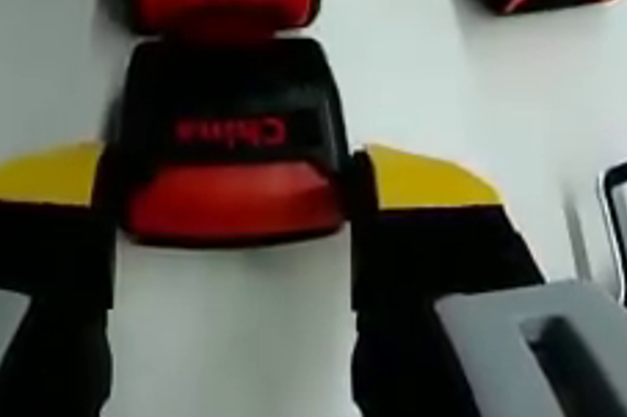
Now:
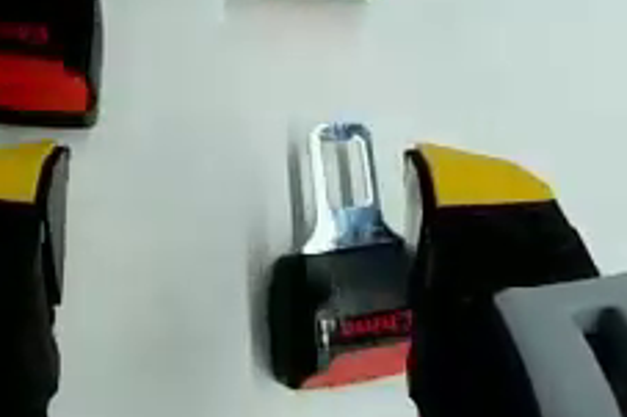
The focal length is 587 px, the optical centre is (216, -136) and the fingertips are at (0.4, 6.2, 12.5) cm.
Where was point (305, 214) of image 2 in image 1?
[591, 270]
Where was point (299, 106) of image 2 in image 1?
[574, 146]
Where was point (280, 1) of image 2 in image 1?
[523, 22]
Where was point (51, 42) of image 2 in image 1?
[286, 140]
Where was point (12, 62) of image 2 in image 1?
[239, 175]
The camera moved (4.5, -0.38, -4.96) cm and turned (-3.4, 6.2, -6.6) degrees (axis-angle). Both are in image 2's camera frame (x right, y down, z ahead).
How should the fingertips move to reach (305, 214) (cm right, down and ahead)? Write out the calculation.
In image 1: (591, 270)
Lens distortion: too large to triangulate
Depth by eye ~ 16.7 cm
Right of the camera ~ 2.9 cm
Down from the camera ~ 11.5 cm
From the fingertips = (right, down, depth) - fingertips = (2.9, 11.5, 16.7) - (0.4, 6.2, 12.5) = (2.5, 5.3, 4.2) cm
If I closed now, would that point be between the fingertips? no
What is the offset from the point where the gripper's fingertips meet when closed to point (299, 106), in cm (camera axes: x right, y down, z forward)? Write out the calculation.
In image 1: (574, 146)
Lens distortion: too large to triangulate
Depth by eye ~ 19.2 cm
Right of the camera ~ 2.9 cm
Down from the camera ~ 8.5 cm
From the fingertips = (right, down, depth) - fingertips = (2.9, 8.5, 19.2) - (0.4, 6.2, 12.5) = (2.5, 2.3, 6.7) cm
If I closed now, would that point be between the fingertips? no
